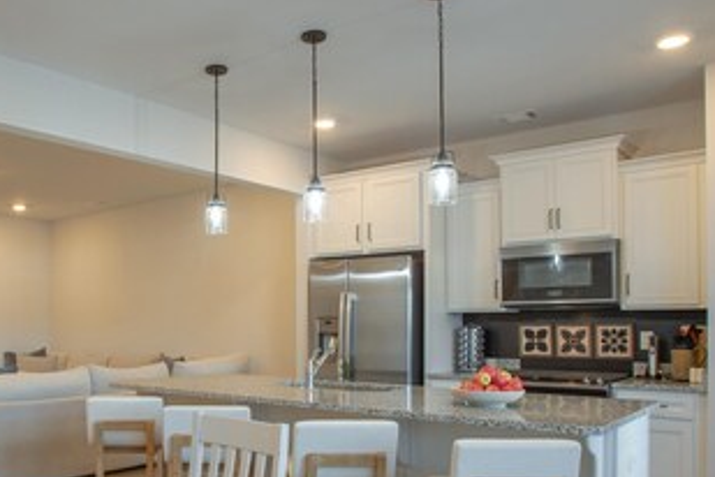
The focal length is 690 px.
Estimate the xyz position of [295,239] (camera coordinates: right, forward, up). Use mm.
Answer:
(-581, 6191, -23)

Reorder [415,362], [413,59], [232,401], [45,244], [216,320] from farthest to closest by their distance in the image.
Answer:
1. [45,244]
2. [216,320]
3. [415,362]
4. [413,59]
5. [232,401]

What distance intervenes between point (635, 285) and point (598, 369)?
67cm

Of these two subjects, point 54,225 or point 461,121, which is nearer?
point 461,121

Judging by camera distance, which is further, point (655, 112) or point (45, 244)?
point (45, 244)

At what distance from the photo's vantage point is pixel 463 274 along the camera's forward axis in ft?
17.2

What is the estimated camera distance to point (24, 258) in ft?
26.8

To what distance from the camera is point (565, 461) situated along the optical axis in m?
2.36

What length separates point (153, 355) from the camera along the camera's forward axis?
702 centimetres

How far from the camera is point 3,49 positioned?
336 centimetres

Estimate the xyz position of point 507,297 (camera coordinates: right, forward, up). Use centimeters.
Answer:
(98, 499, -43)

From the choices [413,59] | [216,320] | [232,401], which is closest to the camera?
[232,401]

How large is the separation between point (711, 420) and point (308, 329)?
2592 mm

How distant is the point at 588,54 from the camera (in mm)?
4067

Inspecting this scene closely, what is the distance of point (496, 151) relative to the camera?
5583mm

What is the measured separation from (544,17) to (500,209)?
1736mm

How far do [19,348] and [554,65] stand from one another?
6895mm

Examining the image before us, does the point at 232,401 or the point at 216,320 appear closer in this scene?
the point at 232,401

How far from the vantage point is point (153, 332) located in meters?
7.19

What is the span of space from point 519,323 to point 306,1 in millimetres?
3020

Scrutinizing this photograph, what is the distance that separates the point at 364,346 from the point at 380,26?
7.73 ft

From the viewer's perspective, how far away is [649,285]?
4610 mm

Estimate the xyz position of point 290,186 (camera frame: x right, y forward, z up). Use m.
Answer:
(-0.54, 5.40, 0.39)
